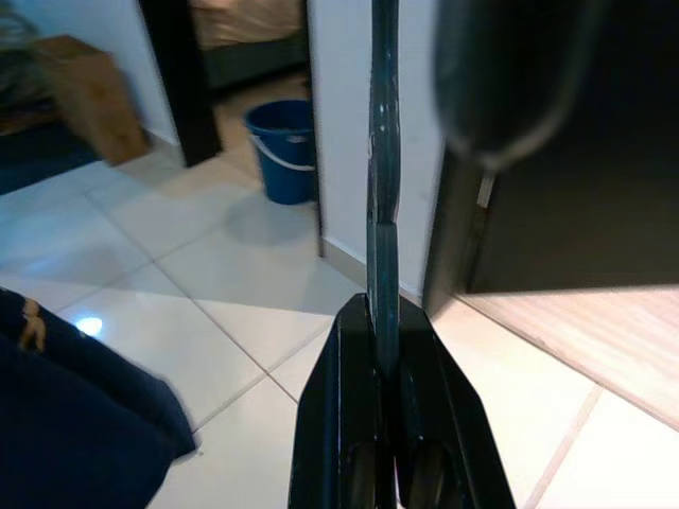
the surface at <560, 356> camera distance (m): 1.006
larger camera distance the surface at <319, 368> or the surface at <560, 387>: surface at <560, 387>
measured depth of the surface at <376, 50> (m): 0.091
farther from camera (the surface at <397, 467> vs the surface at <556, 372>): surface at <556, 372>
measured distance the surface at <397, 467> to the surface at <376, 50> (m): 0.079
